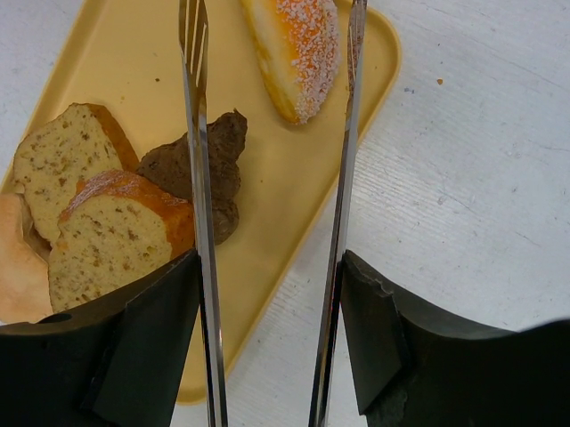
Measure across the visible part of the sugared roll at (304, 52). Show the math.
Real size ≈ 4.8 cm
Endpoints: (259, 65), (338, 43)
Size in pixels = sqrt((338 - 259)^2 + (65 - 43)^2) = 82 px
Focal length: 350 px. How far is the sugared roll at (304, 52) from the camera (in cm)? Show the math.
Depth = focal length * real size / size in pixels = 350 * 4.8 / 82 = 20.5 cm
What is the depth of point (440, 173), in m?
0.235
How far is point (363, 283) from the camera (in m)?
0.105
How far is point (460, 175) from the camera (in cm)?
23.4
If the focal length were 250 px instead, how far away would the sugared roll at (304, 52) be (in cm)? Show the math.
Depth = focal length * real size / size in pixels = 250 * 4.8 / 82 = 14.6 cm
